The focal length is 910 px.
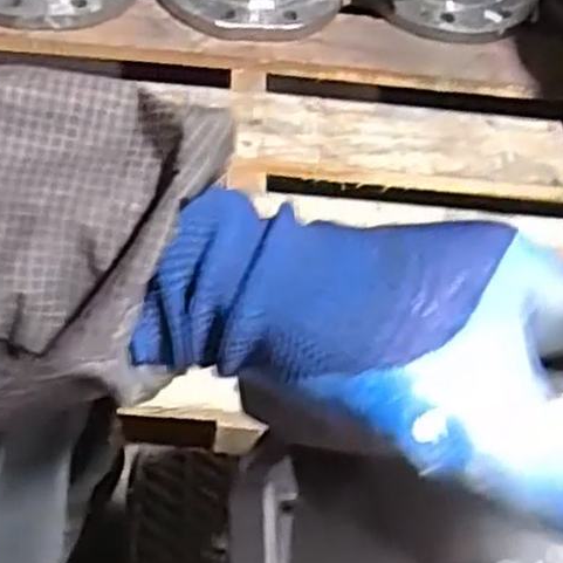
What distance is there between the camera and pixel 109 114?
26.3cm

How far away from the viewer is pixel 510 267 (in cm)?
25.5

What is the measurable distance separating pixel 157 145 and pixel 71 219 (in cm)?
3.2

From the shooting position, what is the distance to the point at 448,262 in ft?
0.84

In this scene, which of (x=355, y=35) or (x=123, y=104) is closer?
(x=123, y=104)

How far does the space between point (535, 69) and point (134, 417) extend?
22.84 inches

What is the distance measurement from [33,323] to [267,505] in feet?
0.43

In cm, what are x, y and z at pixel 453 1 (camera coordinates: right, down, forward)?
(18.8, -30.7, 99.9)

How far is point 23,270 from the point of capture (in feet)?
0.83

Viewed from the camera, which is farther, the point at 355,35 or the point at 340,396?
the point at 355,35

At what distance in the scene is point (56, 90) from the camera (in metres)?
0.26

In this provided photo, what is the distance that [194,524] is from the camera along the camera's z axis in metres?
0.56

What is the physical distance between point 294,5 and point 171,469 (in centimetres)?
59.4

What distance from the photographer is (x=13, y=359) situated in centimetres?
27.1

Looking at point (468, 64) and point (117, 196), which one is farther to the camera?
point (468, 64)

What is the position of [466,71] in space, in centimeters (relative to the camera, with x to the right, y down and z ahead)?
(19.7, -22.5, 98.0)

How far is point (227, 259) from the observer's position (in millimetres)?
253

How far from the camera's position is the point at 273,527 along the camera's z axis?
347mm

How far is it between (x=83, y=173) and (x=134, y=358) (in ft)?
0.18

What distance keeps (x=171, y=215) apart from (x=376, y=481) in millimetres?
144

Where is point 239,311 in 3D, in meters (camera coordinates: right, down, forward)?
(-0.012, 0.008, 0.250)
